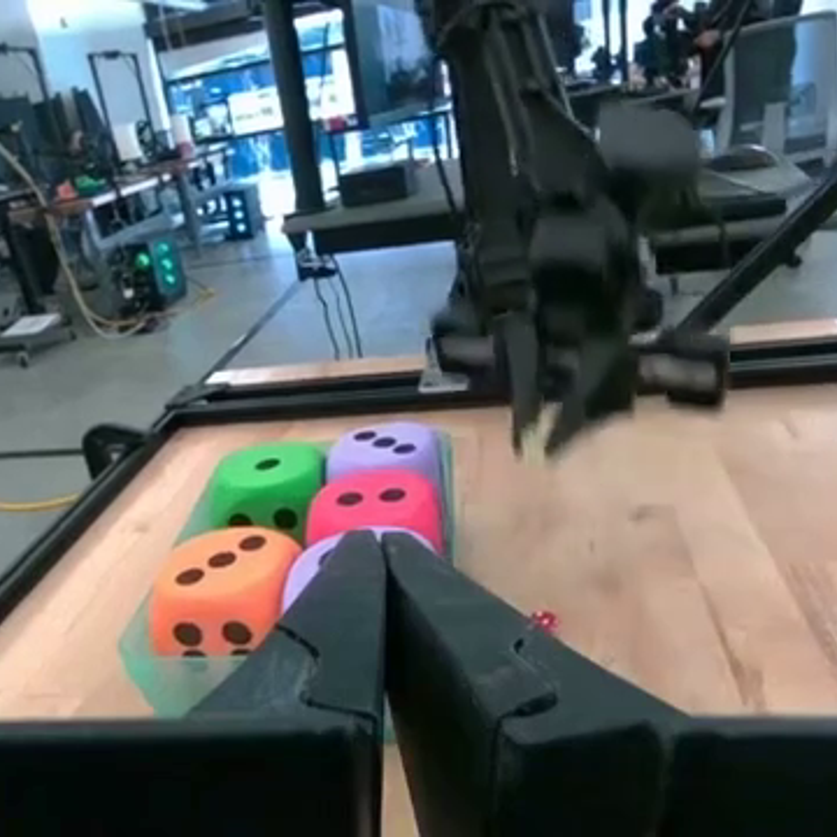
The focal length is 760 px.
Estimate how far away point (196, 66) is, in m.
5.352
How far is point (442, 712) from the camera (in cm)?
7.4
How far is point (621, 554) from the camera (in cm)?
51.0
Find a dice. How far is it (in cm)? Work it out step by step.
Location: (222, 577)
Edges: (152, 592), (280, 592)
Size in the image = 280 - 152 = 128 px
Real size ≈ 7.2 cm
Distance = focal length * real size / size in the image = 760 * 7.2 / 128 = 42.8 cm
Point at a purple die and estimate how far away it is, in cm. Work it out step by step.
Location: (387, 445)
Edges: (333, 446), (441, 460)
Size in the image = sqrt((441 - 333)^2 + (460 - 446)^2) = 109 px
Real size ≈ 8.0 cm
Distance = focal length * real size / size in the image = 760 * 8.0 / 109 = 55.8 cm
